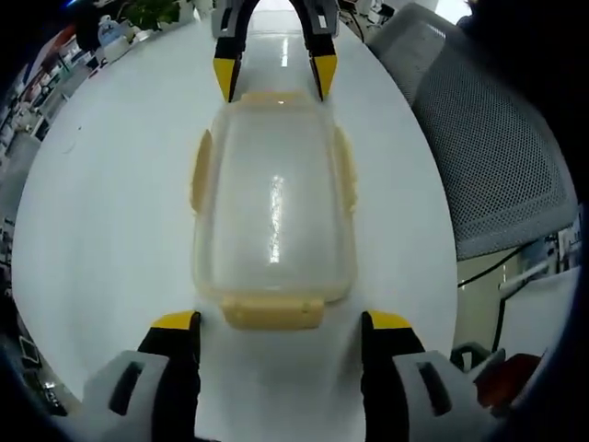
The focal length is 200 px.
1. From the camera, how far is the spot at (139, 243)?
It's 13.0 cm away.
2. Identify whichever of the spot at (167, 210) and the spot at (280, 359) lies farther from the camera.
I'd go with the spot at (167, 210).
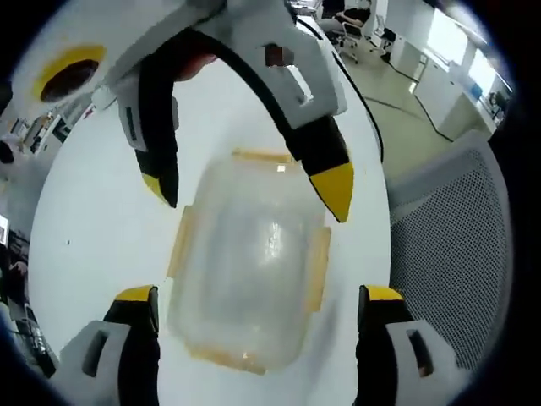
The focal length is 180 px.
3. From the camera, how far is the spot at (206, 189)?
It's 22.9 cm away.
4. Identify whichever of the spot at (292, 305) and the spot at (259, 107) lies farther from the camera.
I'd go with the spot at (259, 107).
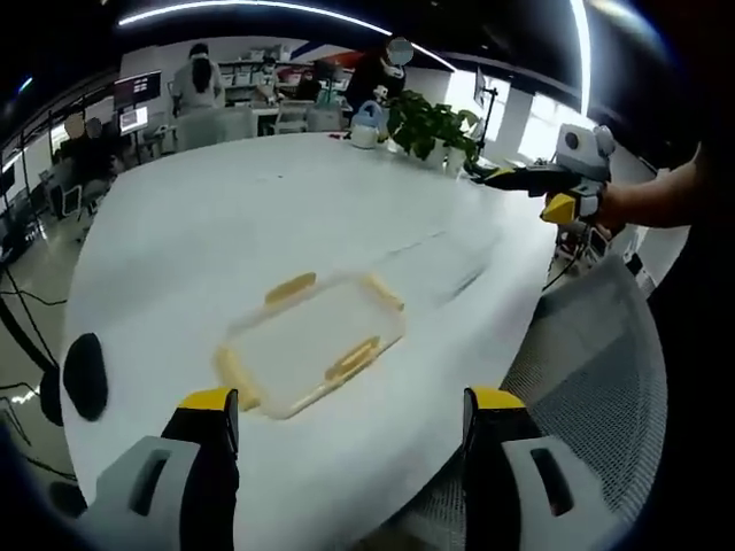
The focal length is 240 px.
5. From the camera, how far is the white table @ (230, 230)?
It's 34.6 cm away.
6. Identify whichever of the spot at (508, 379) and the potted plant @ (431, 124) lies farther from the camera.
I'd go with the potted plant @ (431, 124).
